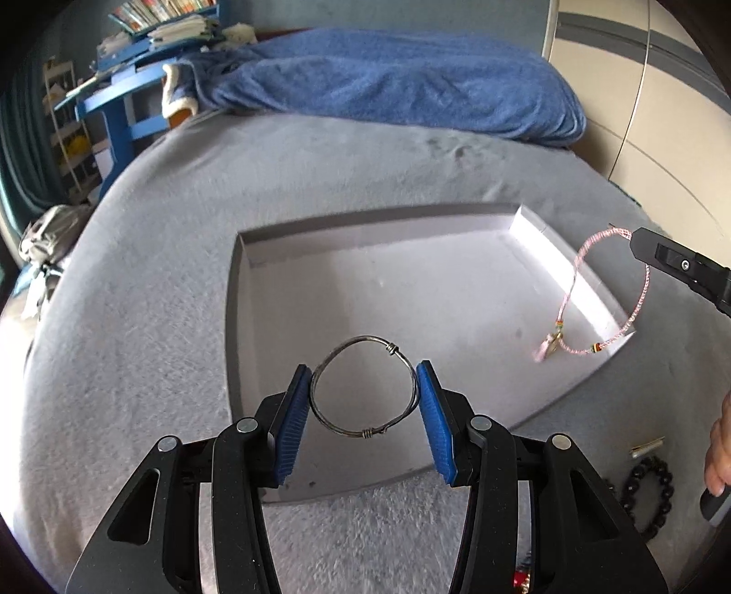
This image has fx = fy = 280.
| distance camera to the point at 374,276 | 22.6 cm. |
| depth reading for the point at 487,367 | 17.6 cm. |
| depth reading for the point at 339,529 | 10.8 cm. |
